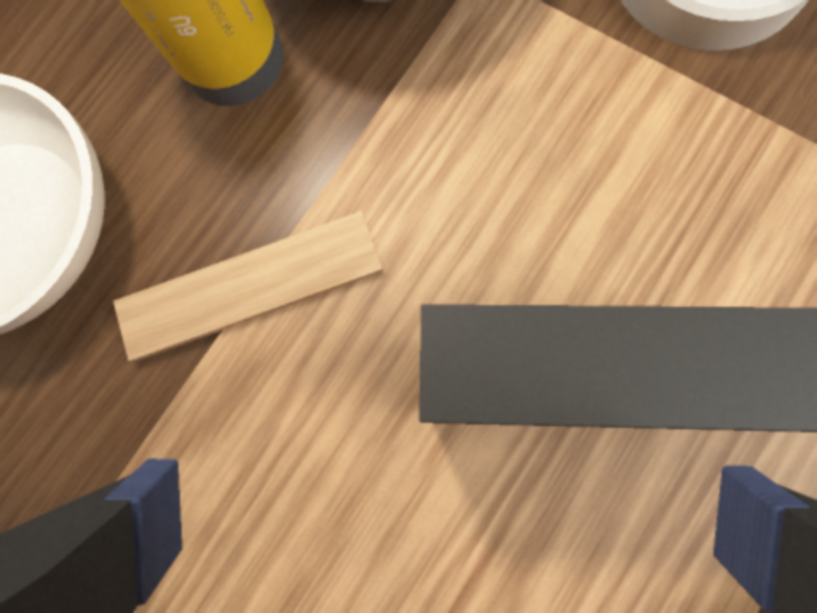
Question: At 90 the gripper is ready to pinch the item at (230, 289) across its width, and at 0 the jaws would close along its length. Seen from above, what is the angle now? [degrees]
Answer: 20

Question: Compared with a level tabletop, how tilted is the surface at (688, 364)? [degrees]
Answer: 0

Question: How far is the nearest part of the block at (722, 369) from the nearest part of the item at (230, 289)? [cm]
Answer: 4

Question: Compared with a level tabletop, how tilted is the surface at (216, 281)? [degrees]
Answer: 0

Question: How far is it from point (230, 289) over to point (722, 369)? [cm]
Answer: 18

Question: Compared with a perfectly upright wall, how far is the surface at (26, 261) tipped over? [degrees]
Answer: 90

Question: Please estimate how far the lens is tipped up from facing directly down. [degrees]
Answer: 11

